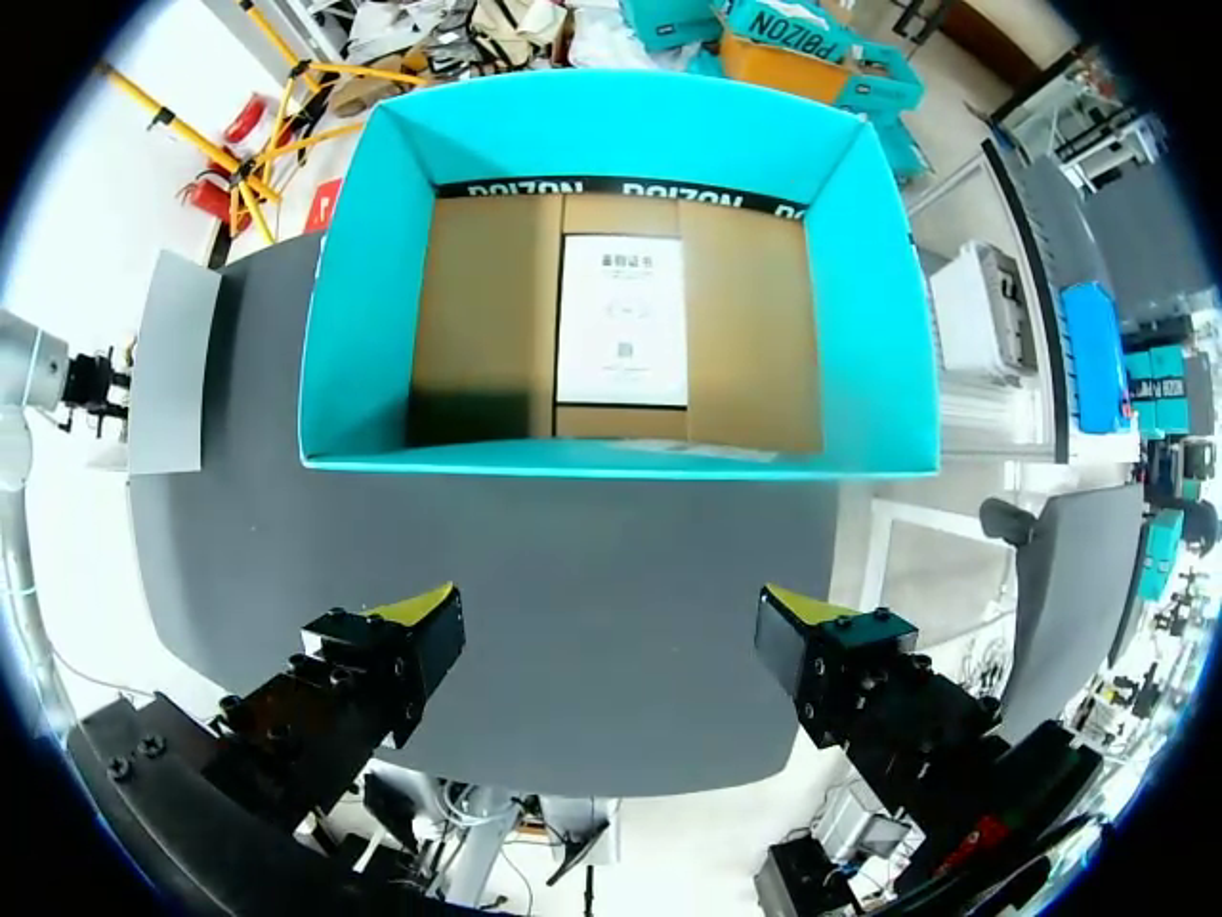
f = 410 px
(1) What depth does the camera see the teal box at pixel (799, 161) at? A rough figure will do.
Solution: 260 millimeters
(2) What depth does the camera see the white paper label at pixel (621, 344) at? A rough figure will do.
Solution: 348 millimeters
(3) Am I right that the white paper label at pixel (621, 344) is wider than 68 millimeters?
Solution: yes
